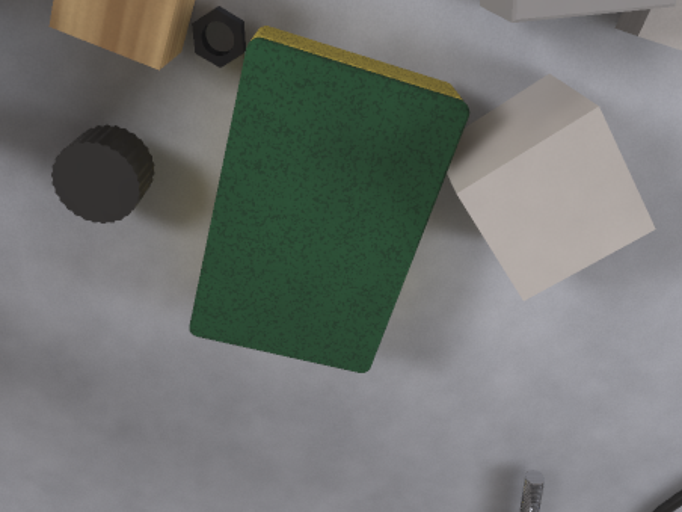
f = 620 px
[INFO] larger camera distance the cap @ (103, 174) or point (596, 458): point (596, 458)
[INFO] nearer the camera, point (263, 474) or the cube @ (546, 186): cube @ (546, 186)
[INFO] viewer distance to point (353, 30) (metres): 0.219
[INFO] the sponge @ (322, 200) camera depth (metres): 0.212
[INFO] lens-to-nut @ (207, 49) distance (metres): 0.214
[INFO] camera depth of point (264, 206) (metres): 0.213
[INFO] 3D dist the cap @ (103, 174) to the sponge @ (322, 200) (metres): 0.077
[INFO] lens-to-point (2, 269) distance (metres): 0.259
